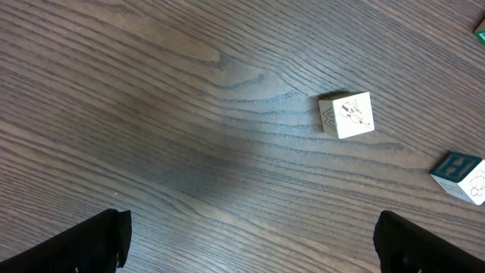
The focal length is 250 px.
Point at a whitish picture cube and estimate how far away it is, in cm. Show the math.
Location: (347, 114)
Endpoints: (319, 119), (371, 111)
Size in pixels = √((371 − 319)² + (119 − 111)²) = 53 px
Actual size ≈ 4.2 cm
Depth = focal length × actual size / size in pixels = 250 × 4.2 / 53 = 19.8 cm
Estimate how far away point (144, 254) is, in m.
0.22
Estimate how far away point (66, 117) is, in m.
0.20
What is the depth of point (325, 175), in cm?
22.7
